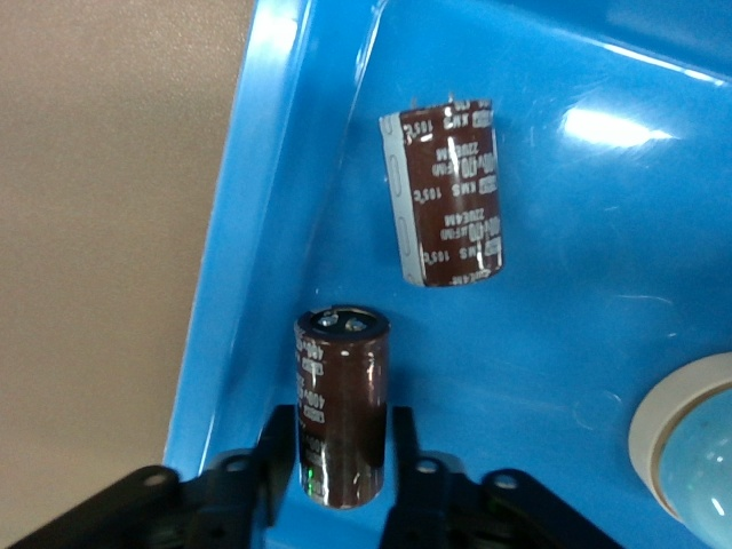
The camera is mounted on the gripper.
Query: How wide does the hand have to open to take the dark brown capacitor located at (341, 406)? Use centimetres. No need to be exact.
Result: About 3 centimetres across.
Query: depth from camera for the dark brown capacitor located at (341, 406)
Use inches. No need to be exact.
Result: The camera is 5 inches from the dark brown capacitor located at (341, 406).
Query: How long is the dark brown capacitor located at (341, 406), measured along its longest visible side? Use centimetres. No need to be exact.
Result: close to 7 centimetres
